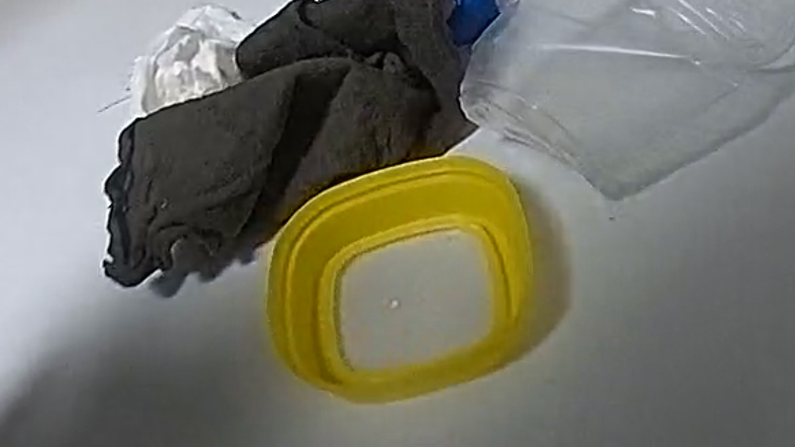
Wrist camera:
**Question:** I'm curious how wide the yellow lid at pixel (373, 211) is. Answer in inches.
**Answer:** 3.0 inches

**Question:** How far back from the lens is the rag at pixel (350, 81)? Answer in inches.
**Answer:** 9.6 inches

